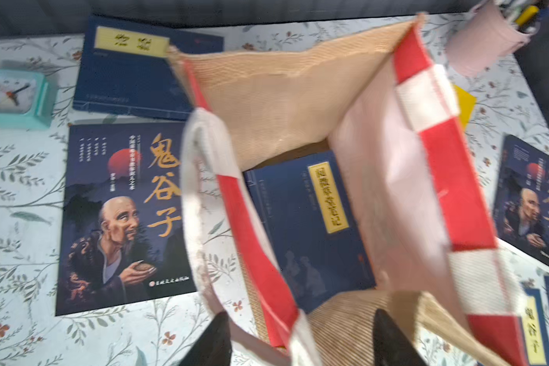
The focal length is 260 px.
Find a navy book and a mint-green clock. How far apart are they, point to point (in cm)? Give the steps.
Navy book: pixel (127, 81), depth ≈ 36.2 cm
Mint-green clock: pixel (16, 94), depth ≈ 30.7 cm
Gap across the image ≈ 10.0 cm
Depth gap = 36.2 - 30.7 = 5.5 cm
Total distance = √(gap across the image² + depth gap²) = √(10.0² + 5.5²) = 11.4 cm
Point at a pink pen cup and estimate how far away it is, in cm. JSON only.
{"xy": [487, 39], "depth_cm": 47.4}
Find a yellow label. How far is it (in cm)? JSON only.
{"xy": [332, 209], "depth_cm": 36.5}
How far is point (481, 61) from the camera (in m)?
0.509
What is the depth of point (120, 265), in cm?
30.2
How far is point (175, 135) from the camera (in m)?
0.357
